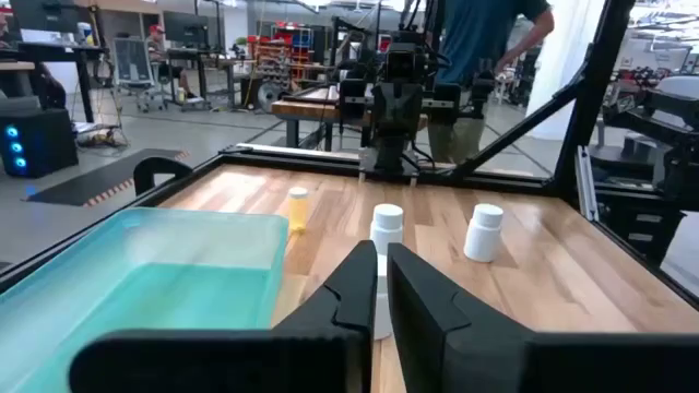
A gripper closing on the white bottle @ (482, 246) needs an opening of about 4.0 centimeters.
From one end to the other, the white bottle @ (482, 246) is roughly 7.9 centimeters.
The small yellowish bottle @ (297, 192) sits 53.6 centimeters from the camera.
